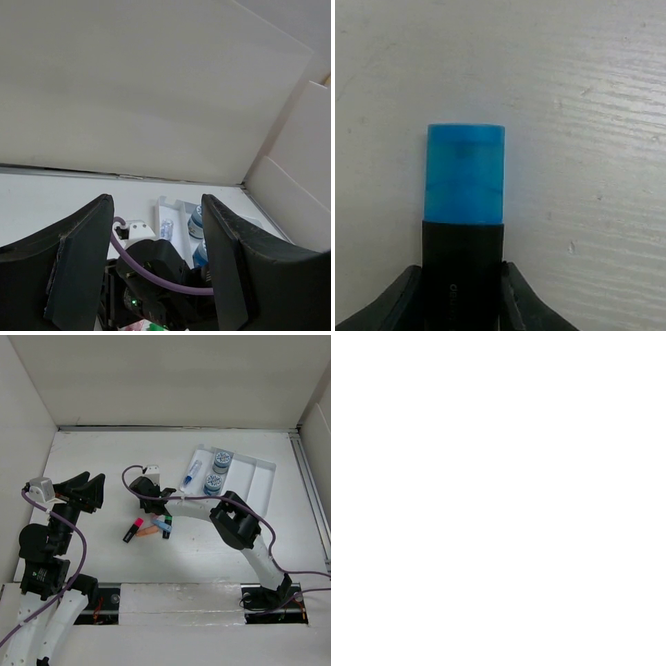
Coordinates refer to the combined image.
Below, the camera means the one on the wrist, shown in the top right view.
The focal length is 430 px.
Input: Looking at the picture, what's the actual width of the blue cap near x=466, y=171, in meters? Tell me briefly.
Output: The blue cap near x=466, y=171 is roughly 0.025 m across.
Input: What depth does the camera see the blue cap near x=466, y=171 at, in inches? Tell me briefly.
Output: Measured from the camera, the blue cap near x=466, y=171 is 5.2 in away.
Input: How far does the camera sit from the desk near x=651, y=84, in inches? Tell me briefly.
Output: The distance from the camera to the desk near x=651, y=84 is 5.7 in.
